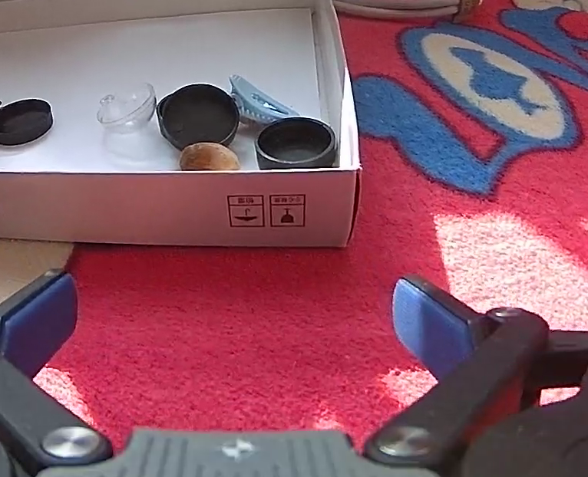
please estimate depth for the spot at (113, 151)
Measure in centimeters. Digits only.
25.2
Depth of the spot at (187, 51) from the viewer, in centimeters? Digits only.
32.5
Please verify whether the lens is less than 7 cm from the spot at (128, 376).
no
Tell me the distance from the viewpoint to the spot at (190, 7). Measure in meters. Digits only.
0.362
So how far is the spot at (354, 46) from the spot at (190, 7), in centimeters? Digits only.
11.9
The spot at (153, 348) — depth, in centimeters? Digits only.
17.9
